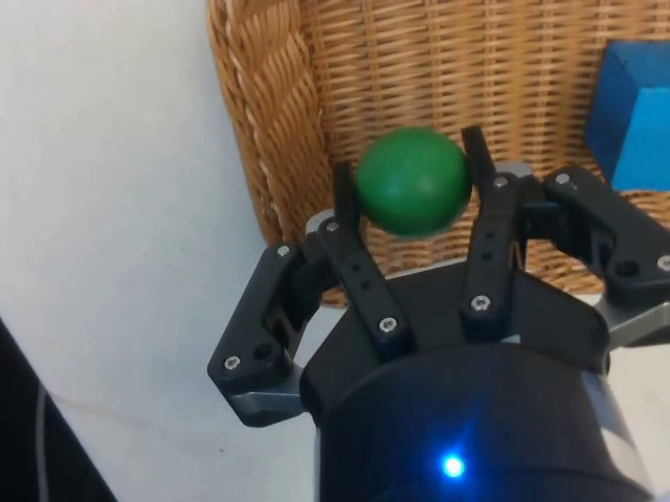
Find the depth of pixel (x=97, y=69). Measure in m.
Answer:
Looks like 0.340 metres.
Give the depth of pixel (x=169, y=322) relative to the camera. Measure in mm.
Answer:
It's roughly 456 millimetres from the lens.
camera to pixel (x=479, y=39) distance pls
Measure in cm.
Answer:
Somewhere near 30.1 centimetres.
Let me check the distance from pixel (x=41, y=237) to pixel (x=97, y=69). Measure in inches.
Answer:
Approximately 5.2 inches.
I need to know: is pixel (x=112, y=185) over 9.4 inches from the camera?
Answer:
yes
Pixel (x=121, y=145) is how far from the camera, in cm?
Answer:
36.8 centimetres.
